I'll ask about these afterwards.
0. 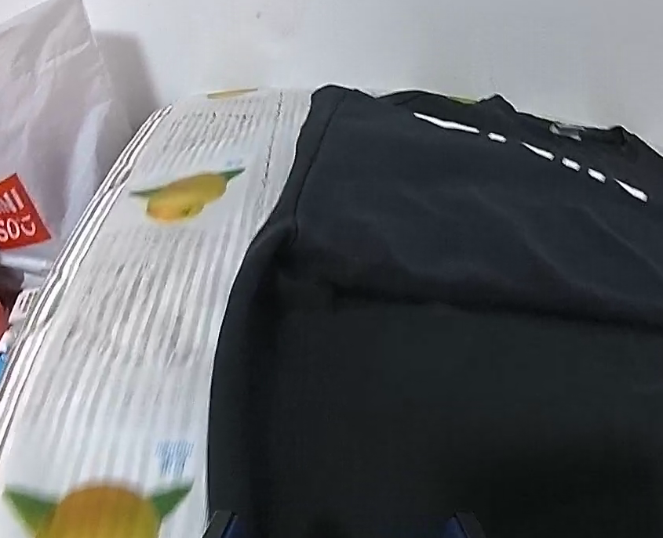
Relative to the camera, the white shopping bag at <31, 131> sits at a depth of 41.2 centimeters.
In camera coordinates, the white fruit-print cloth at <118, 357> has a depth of 22.4 centimeters.
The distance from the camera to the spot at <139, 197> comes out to 34.0 centimeters.
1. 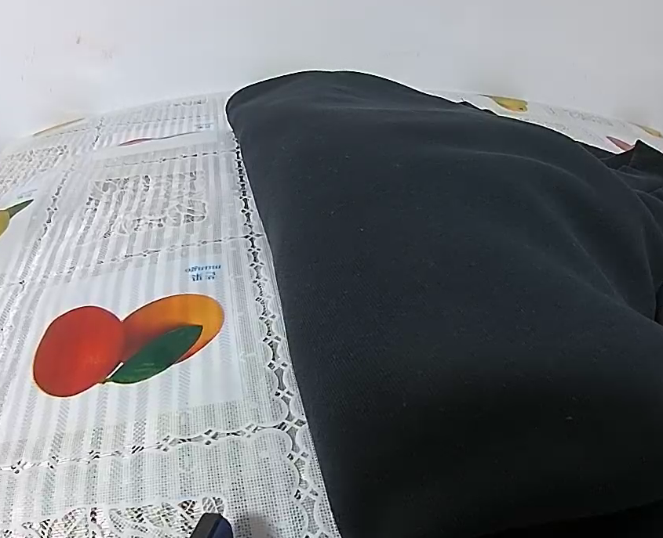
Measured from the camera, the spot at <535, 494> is 7.5 centimeters away.
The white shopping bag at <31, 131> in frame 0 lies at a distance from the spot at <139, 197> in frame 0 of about 19.9 centimeters.
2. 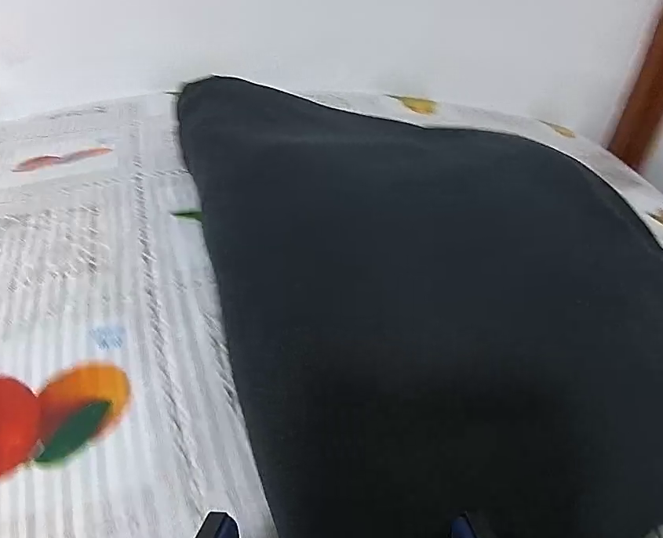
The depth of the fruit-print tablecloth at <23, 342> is 20.0 centimeters.
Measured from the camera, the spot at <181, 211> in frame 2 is 30.0 centimeters away.
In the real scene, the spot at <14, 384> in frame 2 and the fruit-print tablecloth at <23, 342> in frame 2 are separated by 2.5 centimeters, point to point.
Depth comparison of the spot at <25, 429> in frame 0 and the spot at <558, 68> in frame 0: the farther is the spot at <558, 68> in frame 0.
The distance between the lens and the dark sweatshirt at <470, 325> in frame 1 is 10.3 centimeters.
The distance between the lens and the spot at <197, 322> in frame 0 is 24.5 centimeters.
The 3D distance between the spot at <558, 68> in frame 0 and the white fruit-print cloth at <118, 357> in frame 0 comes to 56.6 centimeters.
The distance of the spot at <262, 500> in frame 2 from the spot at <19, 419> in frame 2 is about 11.2 centimeters.
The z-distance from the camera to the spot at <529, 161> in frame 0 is 37.3 centimeters.
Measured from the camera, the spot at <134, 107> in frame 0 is 53.9 centimeters away.
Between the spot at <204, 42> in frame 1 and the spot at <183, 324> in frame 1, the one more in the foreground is the spot at <183, 324> in frame 1.
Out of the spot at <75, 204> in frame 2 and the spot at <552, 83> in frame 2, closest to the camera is the spot at <75, 204> in frame 2.
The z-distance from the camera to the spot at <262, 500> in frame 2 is 15.9 centimeters.
